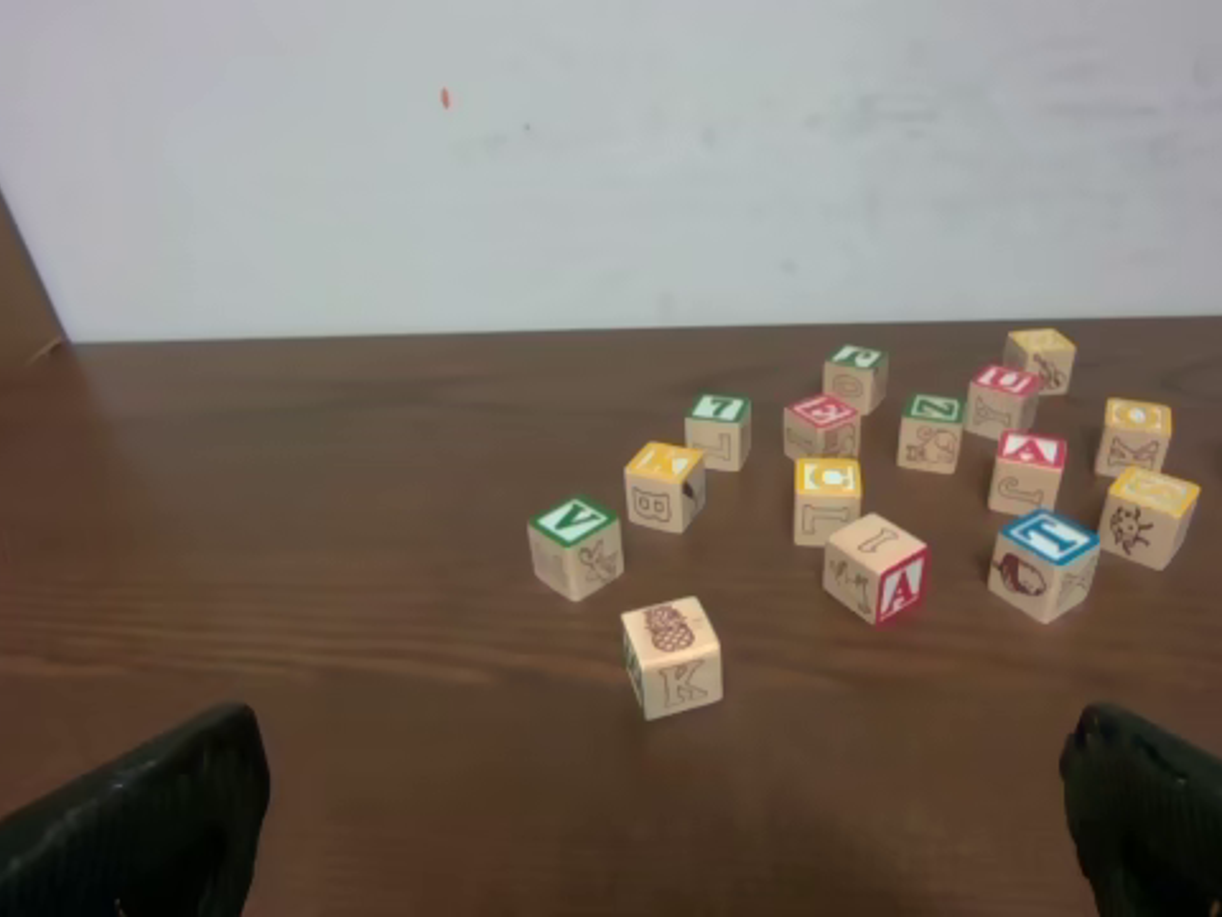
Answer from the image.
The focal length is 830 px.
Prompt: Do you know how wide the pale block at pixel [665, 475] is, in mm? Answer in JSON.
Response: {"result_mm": 37}

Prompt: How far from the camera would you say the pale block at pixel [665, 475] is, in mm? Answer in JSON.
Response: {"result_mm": 391}

